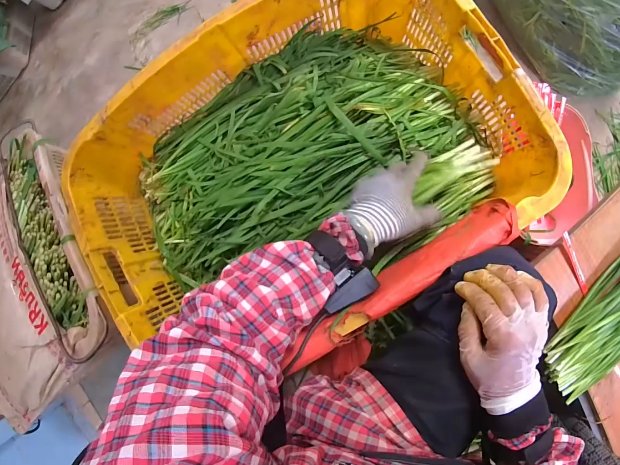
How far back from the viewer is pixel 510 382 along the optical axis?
24.3 cm

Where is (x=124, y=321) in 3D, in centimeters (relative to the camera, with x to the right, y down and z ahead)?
(-28.9, 12.4, 45.1)

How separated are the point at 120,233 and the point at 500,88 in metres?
0.66

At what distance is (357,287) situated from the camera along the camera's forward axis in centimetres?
38.7

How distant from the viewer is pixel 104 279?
1.527 ft

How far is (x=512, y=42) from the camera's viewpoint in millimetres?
676

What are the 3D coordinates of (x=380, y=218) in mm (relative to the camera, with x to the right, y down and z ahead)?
(82, -17, 394)

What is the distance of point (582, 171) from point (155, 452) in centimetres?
80.9

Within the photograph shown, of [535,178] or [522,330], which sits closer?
[522,330]

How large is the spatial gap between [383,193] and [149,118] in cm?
43.4

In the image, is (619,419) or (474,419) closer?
(474,419)

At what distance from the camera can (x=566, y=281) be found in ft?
1.31

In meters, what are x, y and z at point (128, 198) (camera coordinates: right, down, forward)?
(-0.363, -0.073, 0.606)

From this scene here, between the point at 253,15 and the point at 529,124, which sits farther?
the point at 253,15

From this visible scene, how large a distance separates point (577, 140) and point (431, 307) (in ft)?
1.76

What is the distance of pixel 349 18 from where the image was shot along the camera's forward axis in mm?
551

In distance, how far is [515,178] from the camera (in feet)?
1.57

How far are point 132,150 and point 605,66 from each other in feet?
3.46

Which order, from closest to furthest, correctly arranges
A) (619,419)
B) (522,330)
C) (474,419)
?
(522,330) < (474,419) < (619,419)

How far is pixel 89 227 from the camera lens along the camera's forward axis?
477 millimetres

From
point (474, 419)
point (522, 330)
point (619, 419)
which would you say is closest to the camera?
point (522, 330)

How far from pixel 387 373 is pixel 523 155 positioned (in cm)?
38.2

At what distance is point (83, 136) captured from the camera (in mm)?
457
